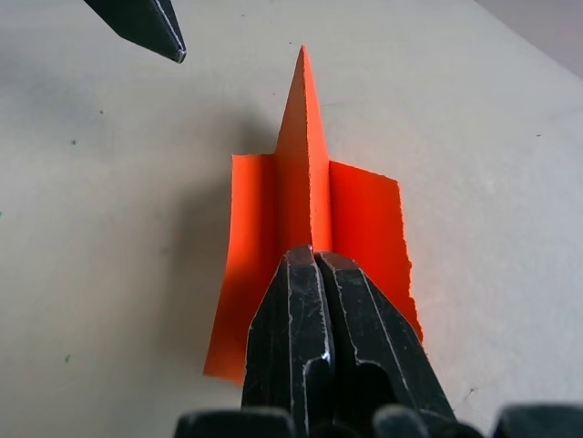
Depth comparison of the point at [332, 374] and the point at [129, 91]: the farther is the point at [129, 91].
Along the optical axis, the point at [86, 262] is offset behind the point at [301, 297] by 74 millimeters.
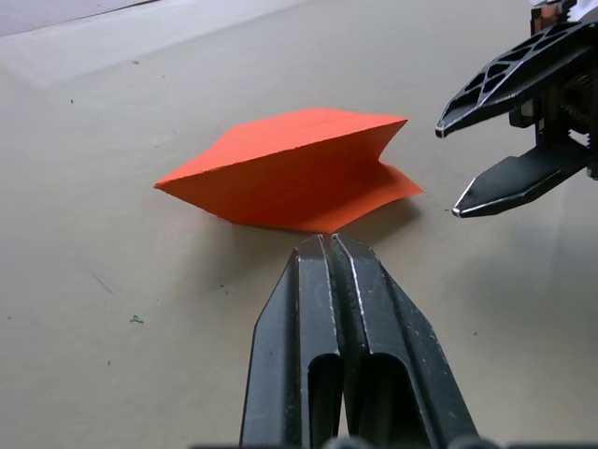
Depth comparison of the point at [70, 340] and the point at [154, 139]: the farther is the point at [154, 139].
Along the optical axis, the point at [113, 51] is offset behind the point at [185, 400] by 118 millimeters.
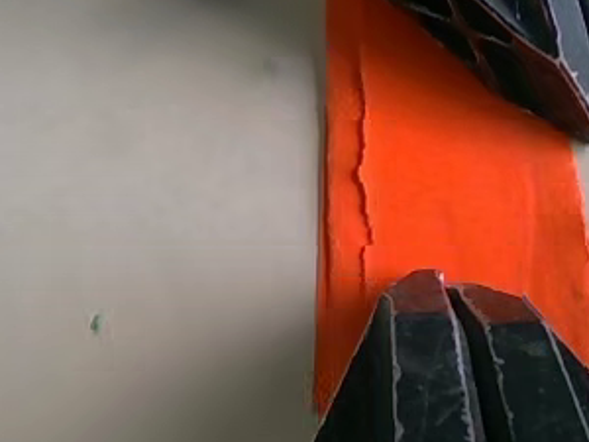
Depth comparison of the point at [458, 391] and the point at [456, 260]: the farther is the point at [456, 260].
Along the optical axis, the point at [28, 44] is offset behind the point at [531, 374] by 66 millimeters.
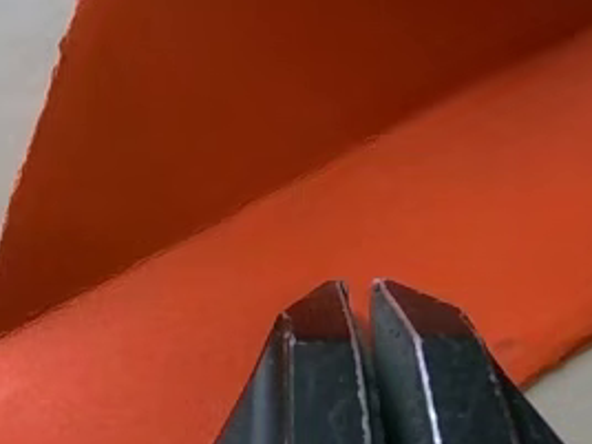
Depth comparison of the point at [40, 93] and the point at [381, 257]: the farther is the point at [40, 93].
